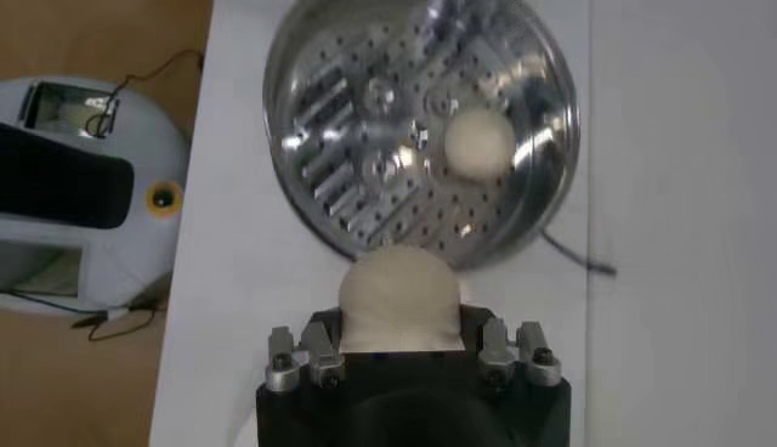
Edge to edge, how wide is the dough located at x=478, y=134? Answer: 71 millimeters.
